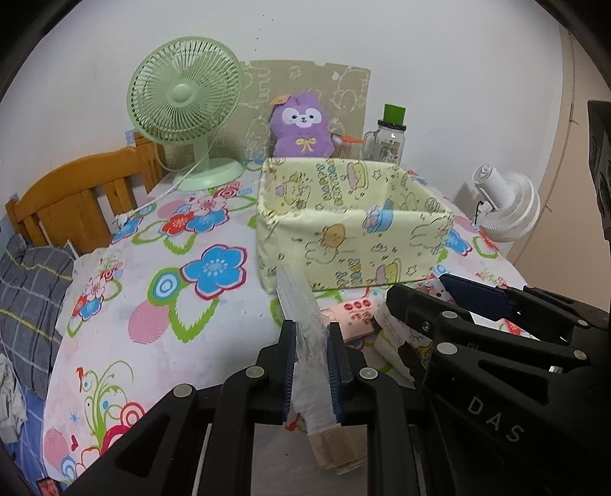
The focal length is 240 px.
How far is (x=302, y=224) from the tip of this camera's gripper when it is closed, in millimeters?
85

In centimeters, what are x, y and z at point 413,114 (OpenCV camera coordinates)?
(31.9, -46.1, 54.8)

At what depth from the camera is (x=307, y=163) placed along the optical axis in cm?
29.5

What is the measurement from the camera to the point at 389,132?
1.533 ft

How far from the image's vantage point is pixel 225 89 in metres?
0.304

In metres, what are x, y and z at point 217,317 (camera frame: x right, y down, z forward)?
(-0.092, 0.051, 0.222)

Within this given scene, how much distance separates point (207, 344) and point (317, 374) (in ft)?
0.445

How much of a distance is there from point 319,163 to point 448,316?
0.273 m

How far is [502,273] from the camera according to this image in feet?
0.964

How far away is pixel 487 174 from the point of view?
55.3cm

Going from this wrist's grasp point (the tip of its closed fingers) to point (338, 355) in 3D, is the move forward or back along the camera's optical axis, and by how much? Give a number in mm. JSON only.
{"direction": "back", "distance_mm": 44}

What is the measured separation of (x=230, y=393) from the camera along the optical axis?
0.063 metres

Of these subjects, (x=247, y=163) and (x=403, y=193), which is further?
(x=247, y=163)

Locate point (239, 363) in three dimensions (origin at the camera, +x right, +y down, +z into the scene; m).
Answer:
(-0.061, 0.085, 0.188)

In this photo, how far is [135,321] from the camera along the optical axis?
0.204 meters

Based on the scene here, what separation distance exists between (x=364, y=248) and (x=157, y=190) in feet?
1.628

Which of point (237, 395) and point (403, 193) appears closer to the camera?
point (237, 395)

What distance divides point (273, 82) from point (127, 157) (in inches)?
17.35

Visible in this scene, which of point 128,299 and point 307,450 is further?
point 128,299

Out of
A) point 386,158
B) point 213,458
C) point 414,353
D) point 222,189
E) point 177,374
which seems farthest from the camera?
point 386,158

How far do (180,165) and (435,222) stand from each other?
0.648 metres

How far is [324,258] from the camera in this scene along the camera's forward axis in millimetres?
214

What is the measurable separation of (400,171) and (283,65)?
1.426 feet

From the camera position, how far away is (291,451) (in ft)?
0.444

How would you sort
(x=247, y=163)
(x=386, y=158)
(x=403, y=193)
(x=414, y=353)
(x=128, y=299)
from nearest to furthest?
(x=414, y=353) < (x=128, y=299) < (x=403, y=193) < (x=386, y=158) < (x=247, y=163)

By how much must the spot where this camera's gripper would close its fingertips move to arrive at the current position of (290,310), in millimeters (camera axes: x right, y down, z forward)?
(-10, -10, 1)

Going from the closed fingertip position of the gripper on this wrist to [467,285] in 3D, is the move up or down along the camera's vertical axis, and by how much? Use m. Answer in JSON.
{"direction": "up", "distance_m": 0.023}
